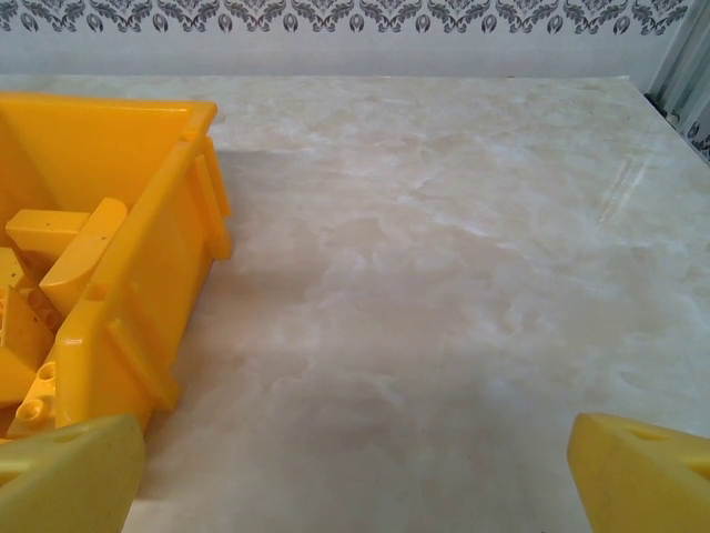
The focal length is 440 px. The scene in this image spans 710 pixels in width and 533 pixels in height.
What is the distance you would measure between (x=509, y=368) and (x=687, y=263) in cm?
13.8

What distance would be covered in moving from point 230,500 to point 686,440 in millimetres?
150

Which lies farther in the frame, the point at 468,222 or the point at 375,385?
the point at 468,222

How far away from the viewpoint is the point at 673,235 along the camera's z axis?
26.6cm

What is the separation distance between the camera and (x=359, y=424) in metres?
0.185

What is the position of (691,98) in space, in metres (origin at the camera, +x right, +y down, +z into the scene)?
(0.312, -0.160, 0.401)

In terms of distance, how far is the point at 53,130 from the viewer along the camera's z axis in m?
0.223

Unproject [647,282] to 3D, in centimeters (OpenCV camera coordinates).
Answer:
(16.2, 0.6, 24.0)

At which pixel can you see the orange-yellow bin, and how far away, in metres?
(145, 279), 0.158 metres

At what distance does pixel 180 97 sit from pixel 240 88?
0.174ft

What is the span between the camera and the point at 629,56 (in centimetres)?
41.2

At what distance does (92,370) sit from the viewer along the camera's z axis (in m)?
0.127

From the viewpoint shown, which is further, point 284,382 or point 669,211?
point 669,211

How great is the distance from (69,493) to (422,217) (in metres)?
0.236

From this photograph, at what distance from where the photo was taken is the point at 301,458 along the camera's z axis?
0.576ft

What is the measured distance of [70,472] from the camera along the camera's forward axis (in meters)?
0.070

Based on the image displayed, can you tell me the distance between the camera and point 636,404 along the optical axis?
0.191 m

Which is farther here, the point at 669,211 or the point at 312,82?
the point at 312,82
